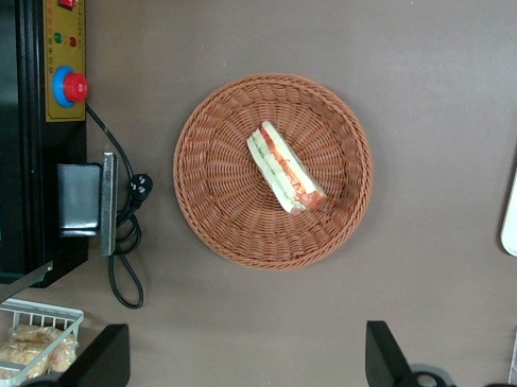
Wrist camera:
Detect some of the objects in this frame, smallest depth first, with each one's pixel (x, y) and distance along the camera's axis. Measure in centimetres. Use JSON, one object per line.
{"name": "wrapped sandwich", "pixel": [291, 183], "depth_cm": 54.1}
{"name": "packaged bread", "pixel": [61, 358], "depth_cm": 64.0}
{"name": "round wicker basket", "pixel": [221, 193], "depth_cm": 64.9}

